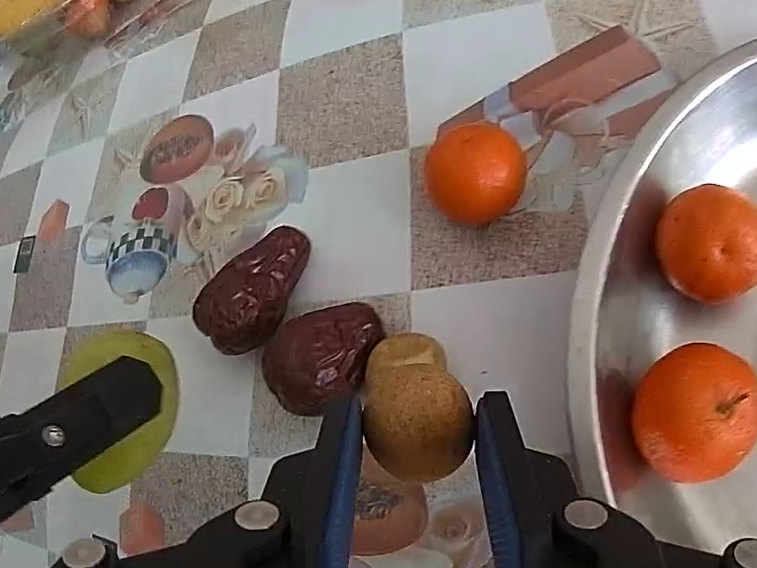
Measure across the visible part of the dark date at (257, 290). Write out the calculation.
True size ≈ 5.4 cm
Edges: (209, 339), (309, 239)
Size in pixels = √((309 − 209)² + (339 − 239)²) = 141 px
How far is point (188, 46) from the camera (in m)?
0.306
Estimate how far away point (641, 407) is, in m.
0.140
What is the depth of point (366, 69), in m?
0.245
